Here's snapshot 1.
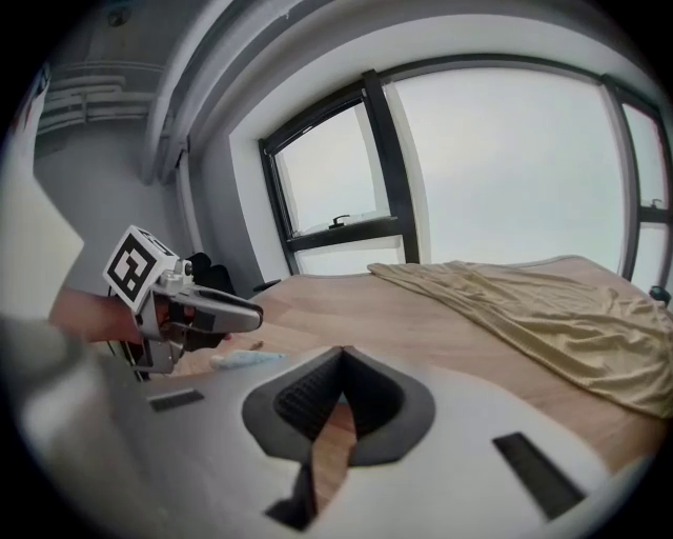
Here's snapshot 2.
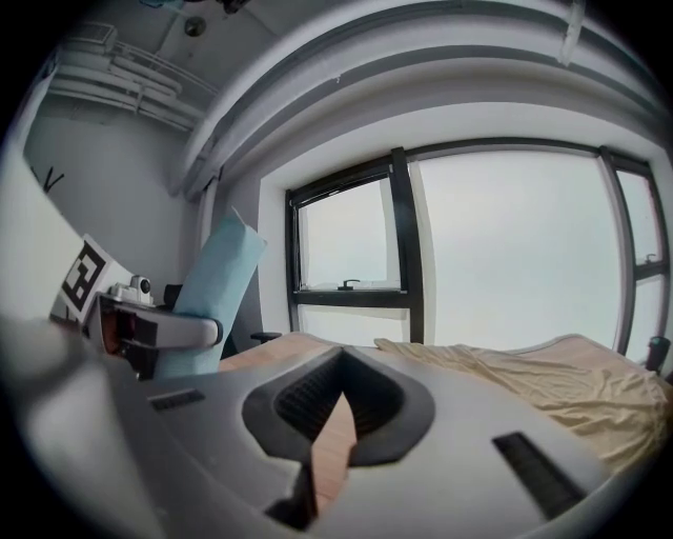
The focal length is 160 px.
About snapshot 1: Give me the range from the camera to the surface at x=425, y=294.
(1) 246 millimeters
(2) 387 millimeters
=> 2
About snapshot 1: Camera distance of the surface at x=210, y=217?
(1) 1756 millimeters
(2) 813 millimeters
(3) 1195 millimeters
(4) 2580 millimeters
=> 3
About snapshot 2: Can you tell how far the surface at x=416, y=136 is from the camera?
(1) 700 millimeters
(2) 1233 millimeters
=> 1
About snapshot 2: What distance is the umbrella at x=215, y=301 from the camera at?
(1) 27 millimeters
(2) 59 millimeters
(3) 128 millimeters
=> 3
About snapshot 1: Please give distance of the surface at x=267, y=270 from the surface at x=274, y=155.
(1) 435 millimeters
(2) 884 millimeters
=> 2
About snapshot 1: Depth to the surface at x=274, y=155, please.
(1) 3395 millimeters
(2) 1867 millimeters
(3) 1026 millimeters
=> 3
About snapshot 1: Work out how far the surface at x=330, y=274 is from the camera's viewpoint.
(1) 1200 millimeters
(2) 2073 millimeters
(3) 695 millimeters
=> 1
